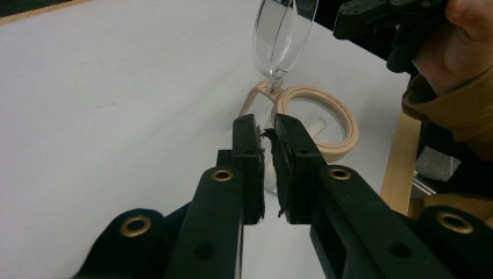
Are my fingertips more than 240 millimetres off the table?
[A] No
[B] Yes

A

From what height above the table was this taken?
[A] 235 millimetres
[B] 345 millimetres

A

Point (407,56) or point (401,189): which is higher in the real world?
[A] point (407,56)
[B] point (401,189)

A

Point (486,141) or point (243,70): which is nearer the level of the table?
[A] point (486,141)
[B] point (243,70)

B

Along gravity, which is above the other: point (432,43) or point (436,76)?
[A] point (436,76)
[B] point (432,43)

B

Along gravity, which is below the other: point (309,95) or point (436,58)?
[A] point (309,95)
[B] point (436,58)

A

